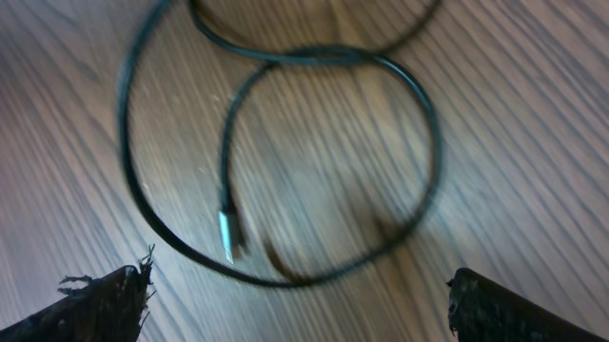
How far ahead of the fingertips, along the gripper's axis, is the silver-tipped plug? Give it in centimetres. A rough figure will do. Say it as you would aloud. Eight centimetres
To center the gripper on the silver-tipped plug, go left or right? Left
